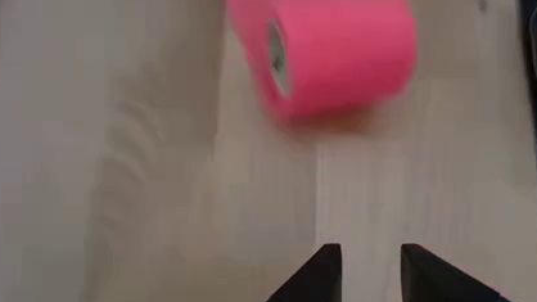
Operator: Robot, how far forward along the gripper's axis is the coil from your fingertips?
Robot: ~6.8 centimeters
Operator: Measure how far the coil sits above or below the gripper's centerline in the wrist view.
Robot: up 5.2 centimeters
